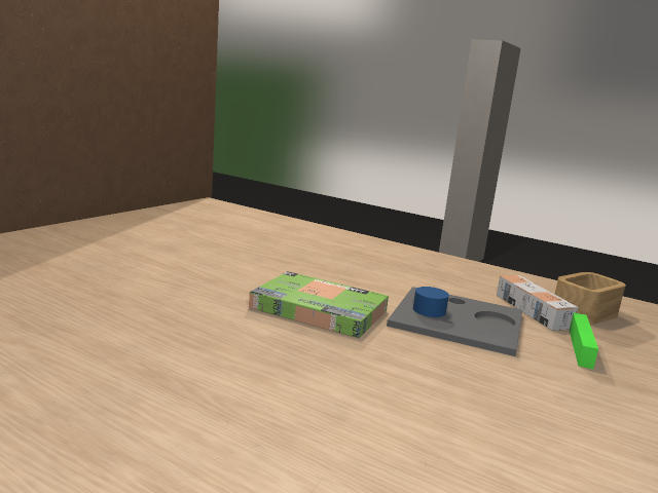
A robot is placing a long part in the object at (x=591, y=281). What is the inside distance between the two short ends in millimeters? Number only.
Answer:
71
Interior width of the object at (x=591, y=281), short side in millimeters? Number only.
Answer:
45
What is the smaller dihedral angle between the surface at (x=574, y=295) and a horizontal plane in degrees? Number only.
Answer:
90
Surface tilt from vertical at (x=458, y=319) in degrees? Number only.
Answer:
90
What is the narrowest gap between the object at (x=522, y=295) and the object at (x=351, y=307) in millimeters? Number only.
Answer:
192
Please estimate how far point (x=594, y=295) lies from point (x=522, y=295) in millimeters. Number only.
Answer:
88
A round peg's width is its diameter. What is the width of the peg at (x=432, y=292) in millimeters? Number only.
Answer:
42
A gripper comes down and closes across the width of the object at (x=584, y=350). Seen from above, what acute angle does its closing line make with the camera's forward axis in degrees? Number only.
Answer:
73
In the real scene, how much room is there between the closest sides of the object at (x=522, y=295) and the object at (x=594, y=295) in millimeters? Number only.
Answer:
15
